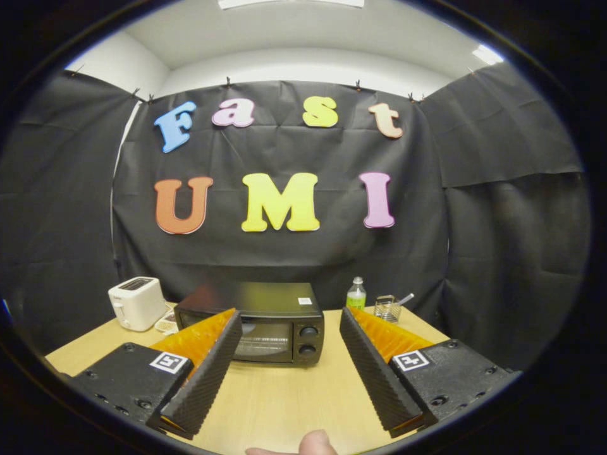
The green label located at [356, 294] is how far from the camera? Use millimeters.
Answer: about 583 millimeters
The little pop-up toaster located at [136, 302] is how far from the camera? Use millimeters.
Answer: about 440 millimeters
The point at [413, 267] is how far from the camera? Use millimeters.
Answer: about 947 millimeters
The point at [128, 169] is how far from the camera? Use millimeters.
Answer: about 797 millimeters
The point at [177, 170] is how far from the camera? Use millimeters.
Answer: about 893 millimeters
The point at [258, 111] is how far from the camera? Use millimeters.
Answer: about 971 millimeters
